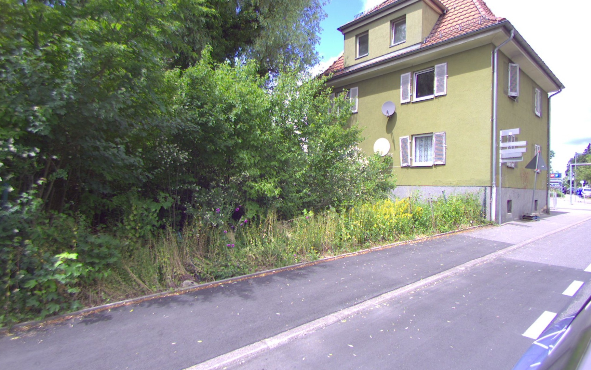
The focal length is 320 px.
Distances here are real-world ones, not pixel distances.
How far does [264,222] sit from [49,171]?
3.73 meters

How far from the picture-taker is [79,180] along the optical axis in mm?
4807

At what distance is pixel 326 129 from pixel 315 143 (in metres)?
0.53

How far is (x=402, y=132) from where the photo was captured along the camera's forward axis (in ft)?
48.4

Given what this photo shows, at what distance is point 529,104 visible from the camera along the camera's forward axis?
15.2 meters

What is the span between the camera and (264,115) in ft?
24.2

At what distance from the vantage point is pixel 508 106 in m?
13.2

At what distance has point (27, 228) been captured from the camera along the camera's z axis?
12.1 ft

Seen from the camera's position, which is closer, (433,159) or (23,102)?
(23,102)

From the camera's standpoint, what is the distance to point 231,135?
21.3 feet

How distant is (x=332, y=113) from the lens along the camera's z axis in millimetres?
7391

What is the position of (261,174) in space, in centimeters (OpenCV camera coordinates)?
(-77, -23, 733)

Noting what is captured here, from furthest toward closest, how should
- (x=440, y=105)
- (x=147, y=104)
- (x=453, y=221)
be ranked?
(x=440, y=105)
(x=453, y=221)
(x=147, y=104)

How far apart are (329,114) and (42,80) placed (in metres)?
5.44

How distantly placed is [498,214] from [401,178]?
3925mm

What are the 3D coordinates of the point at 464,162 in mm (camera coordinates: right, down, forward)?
(6581, -832, 12812)

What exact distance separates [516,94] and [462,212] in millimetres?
6623

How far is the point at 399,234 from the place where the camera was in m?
8.31

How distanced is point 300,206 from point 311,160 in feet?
4.35

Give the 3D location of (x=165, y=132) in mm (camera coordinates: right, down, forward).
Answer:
(-2243, -865, 5470)

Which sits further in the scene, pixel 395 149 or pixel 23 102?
pixel 395 149

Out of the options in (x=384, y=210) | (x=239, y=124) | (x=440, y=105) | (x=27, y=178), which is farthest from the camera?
(x=440, y=105)

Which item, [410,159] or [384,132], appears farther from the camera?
[384,132]
